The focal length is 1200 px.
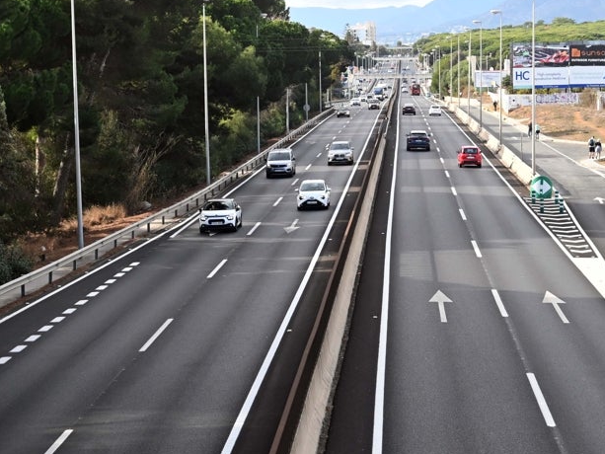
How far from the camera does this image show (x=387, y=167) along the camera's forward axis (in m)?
73.6

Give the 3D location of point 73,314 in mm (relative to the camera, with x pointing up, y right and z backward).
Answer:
(-2299, -6011, -31841)

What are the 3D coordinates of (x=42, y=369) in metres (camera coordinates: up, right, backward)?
(-3.00, -5.45, -25.47)

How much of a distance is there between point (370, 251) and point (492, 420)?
20658mm

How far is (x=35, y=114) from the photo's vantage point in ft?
150

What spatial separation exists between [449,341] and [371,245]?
51.1 feet

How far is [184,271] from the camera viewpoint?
38.5m

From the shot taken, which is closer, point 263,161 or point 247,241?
point 247,241

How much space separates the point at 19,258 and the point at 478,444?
962 inches

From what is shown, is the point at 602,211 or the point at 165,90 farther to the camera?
the point at 165,90

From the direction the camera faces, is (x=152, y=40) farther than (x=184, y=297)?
Yes

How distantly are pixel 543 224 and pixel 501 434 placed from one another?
2846 cm

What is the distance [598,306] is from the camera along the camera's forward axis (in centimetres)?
3159

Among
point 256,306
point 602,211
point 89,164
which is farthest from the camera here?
point 89,164

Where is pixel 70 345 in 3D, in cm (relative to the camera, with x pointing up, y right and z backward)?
(-274, -532, -2783)

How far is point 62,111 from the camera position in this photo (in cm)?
5067

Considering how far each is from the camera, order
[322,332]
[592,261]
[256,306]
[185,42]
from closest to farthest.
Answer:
[322,332]
[256,306]
[592,261]
[185,42]

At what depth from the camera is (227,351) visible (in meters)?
26.7

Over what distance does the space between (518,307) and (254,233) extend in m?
17.8

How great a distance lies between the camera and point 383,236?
45128 mm

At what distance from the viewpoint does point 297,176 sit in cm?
7087

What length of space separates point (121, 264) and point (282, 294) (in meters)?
8.76

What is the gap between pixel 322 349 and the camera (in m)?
23.8
